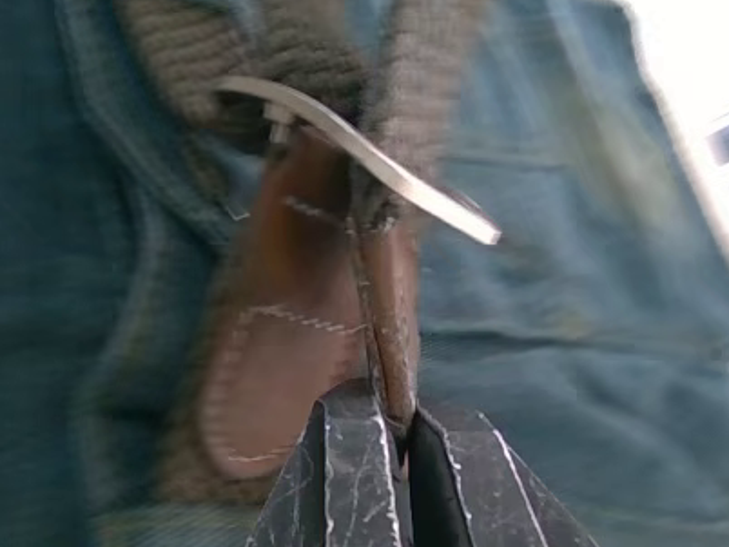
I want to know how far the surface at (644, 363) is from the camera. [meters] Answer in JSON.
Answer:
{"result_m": 0.295}
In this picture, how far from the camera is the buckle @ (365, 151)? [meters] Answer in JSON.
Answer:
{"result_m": 0.094}
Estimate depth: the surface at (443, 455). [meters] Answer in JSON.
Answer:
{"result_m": 0.075}
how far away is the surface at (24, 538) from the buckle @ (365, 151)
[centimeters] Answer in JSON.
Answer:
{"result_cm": 7.4}
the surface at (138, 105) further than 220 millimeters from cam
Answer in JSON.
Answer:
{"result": false}
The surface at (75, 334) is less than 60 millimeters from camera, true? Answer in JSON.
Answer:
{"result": false}
